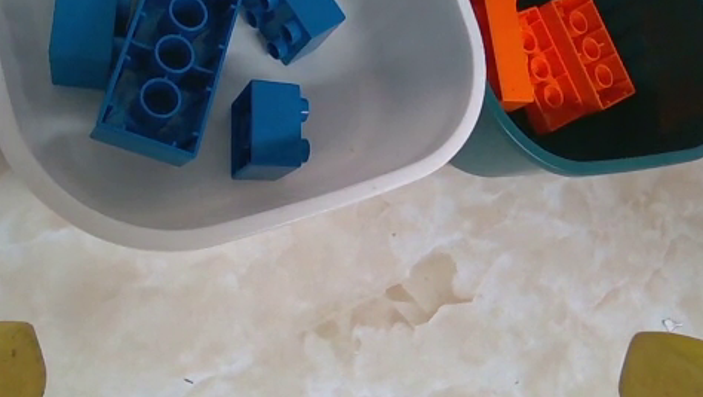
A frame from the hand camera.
Question: Tell me whether the jaws would still fall short of the dark teal tray at column 665, row 66 once pushed 3.8 inches along their axis.
A. Yes B. No
Answer: A

Question: Where's the dark teal tray at column 665, row 66 relative to the claw, left or right?
A. right B. left
Answer: A

